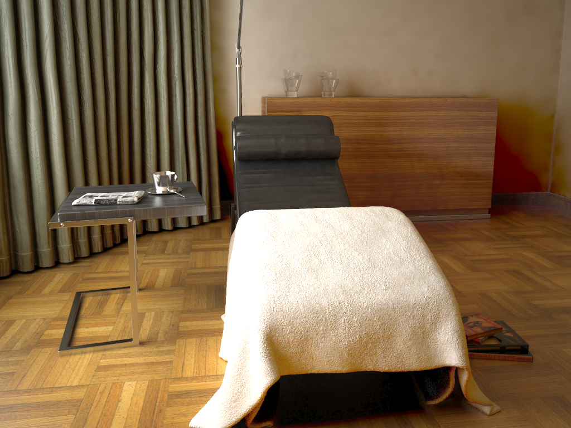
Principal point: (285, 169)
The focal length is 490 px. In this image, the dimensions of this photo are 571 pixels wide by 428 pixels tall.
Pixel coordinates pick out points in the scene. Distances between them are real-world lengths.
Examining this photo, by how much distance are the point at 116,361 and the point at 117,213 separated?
519 mm

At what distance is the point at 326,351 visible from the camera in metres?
1.33

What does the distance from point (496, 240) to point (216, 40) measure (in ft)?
7.82

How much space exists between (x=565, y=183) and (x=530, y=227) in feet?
2.72

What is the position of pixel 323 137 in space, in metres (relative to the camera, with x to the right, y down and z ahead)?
(0.21, -0.17, 2.65)

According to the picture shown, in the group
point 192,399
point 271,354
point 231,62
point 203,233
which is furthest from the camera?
point 231,62

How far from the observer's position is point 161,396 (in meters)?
1.53

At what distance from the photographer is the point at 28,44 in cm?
243

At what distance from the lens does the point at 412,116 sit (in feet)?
11.4

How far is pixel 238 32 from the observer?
9.51 feet

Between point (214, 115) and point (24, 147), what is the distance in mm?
1300

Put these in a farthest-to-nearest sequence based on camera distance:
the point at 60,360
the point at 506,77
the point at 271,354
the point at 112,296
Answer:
the point at 506,77 > the point at 112,296 > the point at 60,360 > the point at 271,354

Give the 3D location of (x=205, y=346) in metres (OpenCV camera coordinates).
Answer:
(-0.30, 0.66, 1.84)

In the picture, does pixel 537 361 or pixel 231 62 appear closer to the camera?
pixel 537 361

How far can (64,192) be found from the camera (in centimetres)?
262

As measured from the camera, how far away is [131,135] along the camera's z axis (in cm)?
309

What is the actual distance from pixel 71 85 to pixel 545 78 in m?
3.58

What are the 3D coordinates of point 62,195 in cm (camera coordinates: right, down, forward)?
(-118, 14, 261)

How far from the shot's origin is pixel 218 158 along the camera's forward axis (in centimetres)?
377

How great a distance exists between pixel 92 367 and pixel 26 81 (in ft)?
4.90

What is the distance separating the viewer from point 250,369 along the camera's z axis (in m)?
1.33

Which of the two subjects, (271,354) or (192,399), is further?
(192,399)
